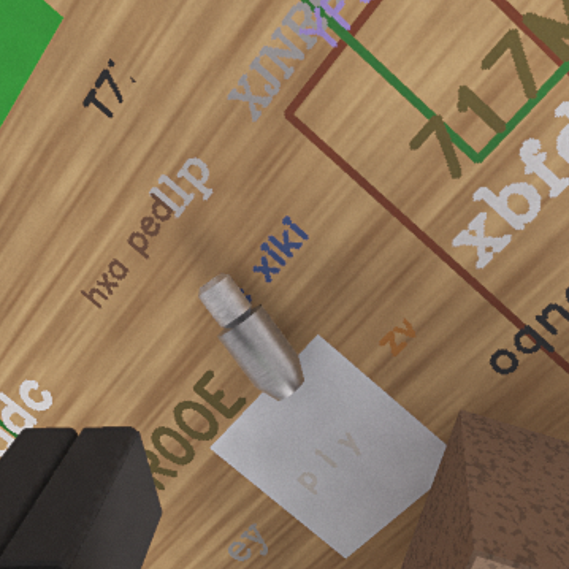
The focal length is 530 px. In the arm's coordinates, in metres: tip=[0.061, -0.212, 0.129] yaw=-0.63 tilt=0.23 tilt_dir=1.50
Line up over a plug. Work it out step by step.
Plug: at (252, 338)
Spot straight below the gripper: (223, 336)
Error right in the image: about 0.014 m
Error up in the image: about 0.006 m
Image right, in the arm's axes = (cos(yaw), sin(yaw)) = (cos(-0.63), sin(-0.63)) = (0.808, -0.589)
Image up, in the arm's axes = (-sin(yaw), cos(yaw)) = (0.589, 0.808)
Move = error right * image right + error up * image up = 0.014 * (0.808, -0.589) + 0.006 * (0.589, 0.808) = (0.015, -0.003) m
New position = tip + move = (0.061, -0.212) + (0.015, -0.003) = (0.076, -0.215) m
Length of the move = sqrt(0.015^2 + (-0.003)^2) = 0.015 m
Lined up before the move (within 0.02 m)? 0.015 < 0.02, so yes
